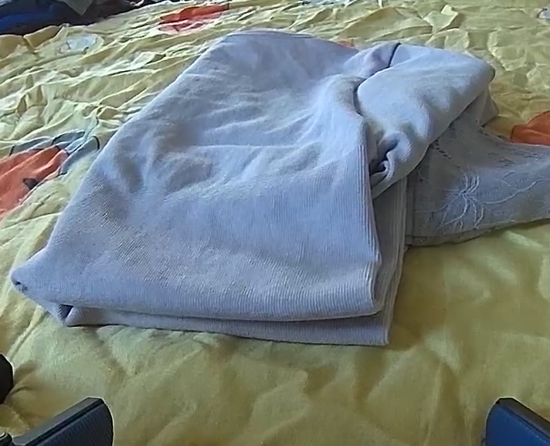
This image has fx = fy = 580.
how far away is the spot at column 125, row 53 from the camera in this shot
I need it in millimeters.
585 millimeters
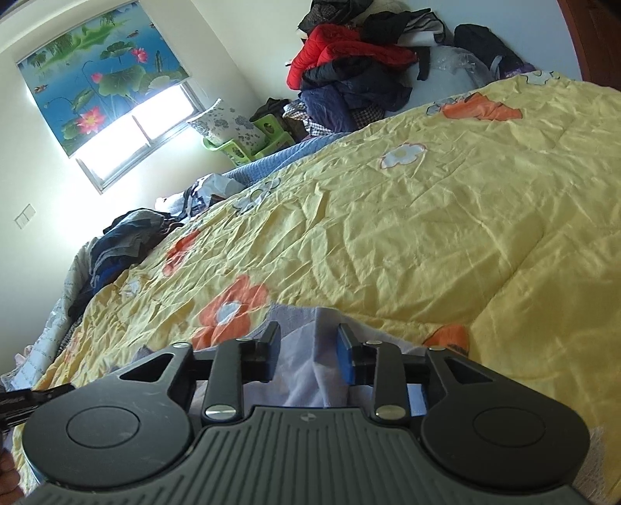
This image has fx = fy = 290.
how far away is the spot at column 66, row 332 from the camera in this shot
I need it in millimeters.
784 millimeters
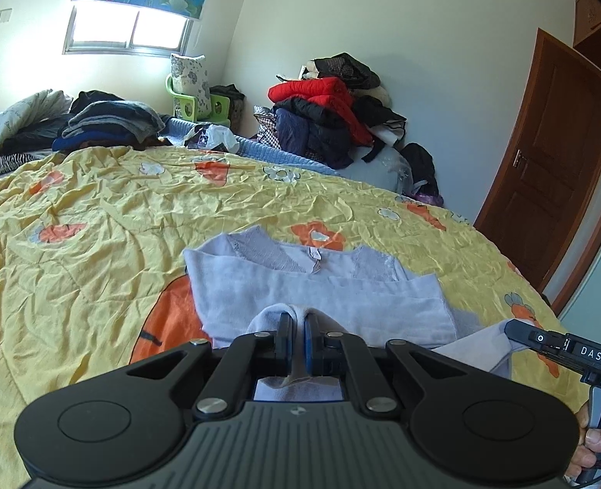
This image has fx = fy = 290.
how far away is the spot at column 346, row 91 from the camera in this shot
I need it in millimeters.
1538 millimeters
